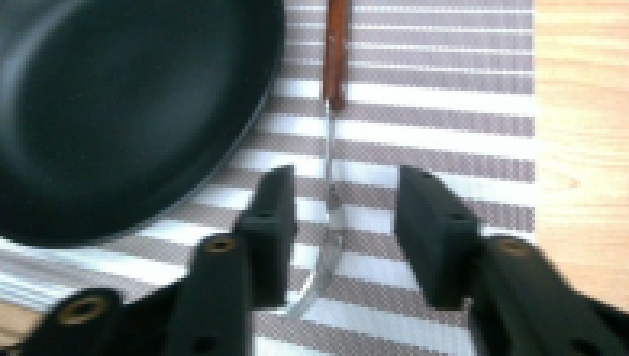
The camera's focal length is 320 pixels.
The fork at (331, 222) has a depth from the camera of 15.8 cm.
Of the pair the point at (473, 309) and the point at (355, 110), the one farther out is the point at (355, 110).
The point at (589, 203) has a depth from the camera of 14.1 cm.
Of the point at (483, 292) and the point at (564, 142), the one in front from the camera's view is the point at (483, 292).
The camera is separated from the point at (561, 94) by 15.6 cm.
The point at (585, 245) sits 13.7 cm from the camera.
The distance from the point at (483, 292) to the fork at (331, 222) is 9.5 cm.
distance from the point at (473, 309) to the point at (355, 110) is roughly 12.1 cm
